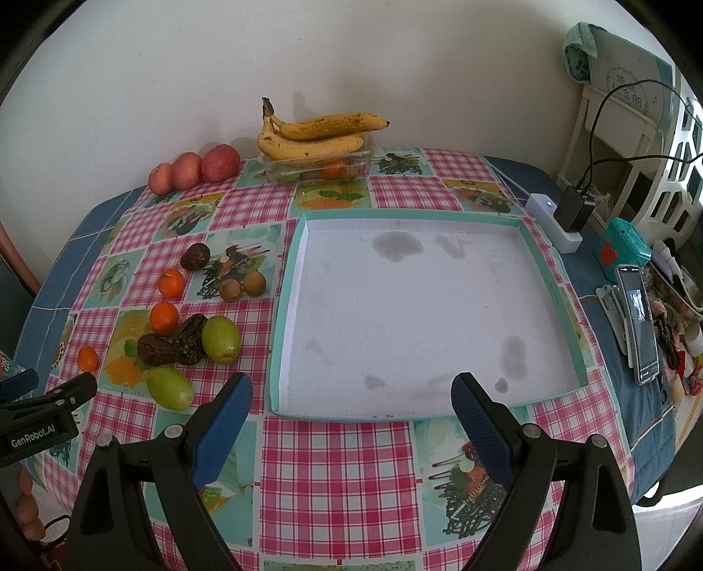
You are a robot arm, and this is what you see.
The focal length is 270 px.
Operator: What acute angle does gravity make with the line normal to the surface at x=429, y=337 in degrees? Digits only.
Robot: 1
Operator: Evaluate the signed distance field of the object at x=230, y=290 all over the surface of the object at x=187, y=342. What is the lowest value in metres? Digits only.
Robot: 0.028
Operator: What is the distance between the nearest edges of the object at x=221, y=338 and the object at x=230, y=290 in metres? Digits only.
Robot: 0.037
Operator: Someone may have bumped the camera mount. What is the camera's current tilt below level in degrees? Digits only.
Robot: 52
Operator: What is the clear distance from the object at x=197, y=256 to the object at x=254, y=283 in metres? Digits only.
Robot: 0.076
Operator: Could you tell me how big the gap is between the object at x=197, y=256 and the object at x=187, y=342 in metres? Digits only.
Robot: 0.081
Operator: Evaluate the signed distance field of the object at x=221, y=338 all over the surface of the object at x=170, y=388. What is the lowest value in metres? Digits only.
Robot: 0.032
